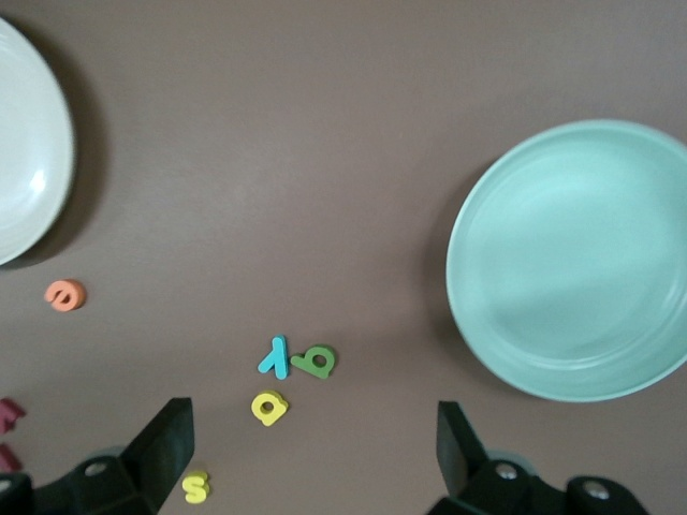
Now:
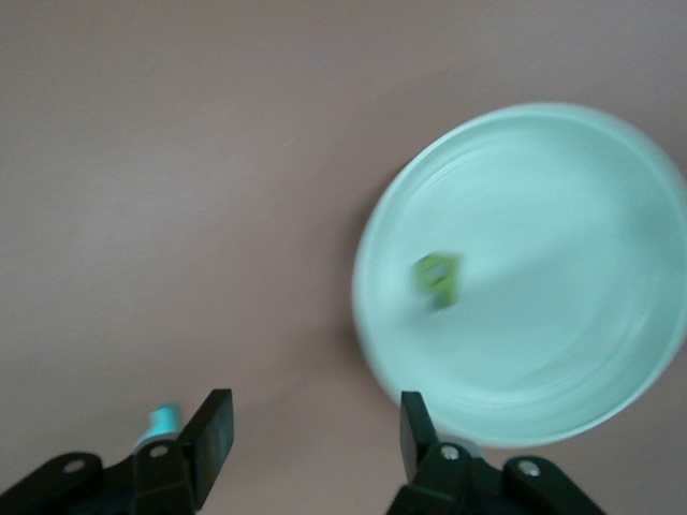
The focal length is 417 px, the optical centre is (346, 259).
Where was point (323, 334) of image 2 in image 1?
[412, 296]
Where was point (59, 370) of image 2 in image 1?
[197, 306]
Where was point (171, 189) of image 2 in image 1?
[303, 168]
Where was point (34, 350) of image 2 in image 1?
[180, 288]
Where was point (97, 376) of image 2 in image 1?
[225, 314]
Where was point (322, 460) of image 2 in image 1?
[399, 404]
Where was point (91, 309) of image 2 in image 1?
[228, 259]
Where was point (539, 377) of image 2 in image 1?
[592, 350]
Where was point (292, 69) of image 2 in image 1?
[409, 80]
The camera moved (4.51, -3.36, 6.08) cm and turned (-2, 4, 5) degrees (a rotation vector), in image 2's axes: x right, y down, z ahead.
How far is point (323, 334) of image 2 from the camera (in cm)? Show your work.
Match in image 1: (412, 296)
Lens distortion: small
Corrected for the turn = (412, 296) rotated by (2, -4, -5) degrees = (385, 277)
Disparity in x = 385 - 323 = 62 px
Pixels from centre = 385 - 346 = 39 px
Depth = (focal length * move right - pixels from centre * move ahead) / disparity = (417 * 4.51 - 39 * 6.08) / 62 = (1880.67 - 237.12) / 62 = 1643.55 / 62 = 26.5 cm
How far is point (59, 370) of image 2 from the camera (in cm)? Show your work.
Match in image 1: (197, 306)
Lens distortion: small
Corrected for the turn = (197, 306) rotated by (2, -4, -5) degrees = (168, 307)
Disparity in x = 168 - 59 = 109 px
Pixels from centre = 168 - 346 = -178 px
Depth = (focal length * move right - pixels from centre * move ahead) / disparity = (417 * 4.51 - (-178) * 6.08) / 109 = (1880.67 - (-1082.24)) / 109 = 2962.91 / 109 = 27.2 cm
